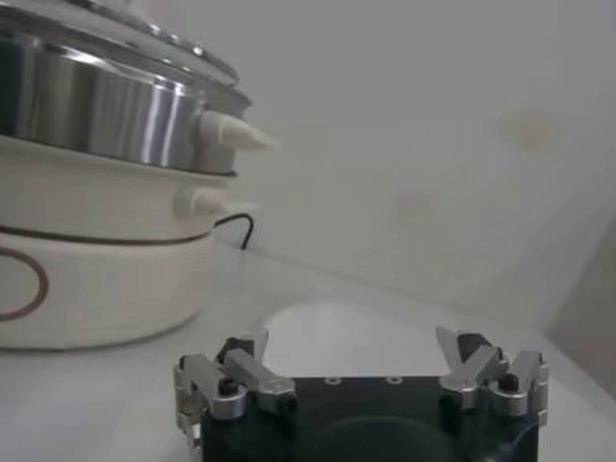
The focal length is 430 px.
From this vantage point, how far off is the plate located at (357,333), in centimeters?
45.8 centimeters
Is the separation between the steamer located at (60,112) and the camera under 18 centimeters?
No
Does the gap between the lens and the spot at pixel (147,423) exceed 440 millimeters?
No
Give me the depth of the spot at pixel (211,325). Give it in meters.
0.427 meters
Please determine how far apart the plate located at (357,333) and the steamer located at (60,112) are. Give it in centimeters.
33.3 centimeters
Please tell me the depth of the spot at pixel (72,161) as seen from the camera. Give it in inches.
11.1 inches
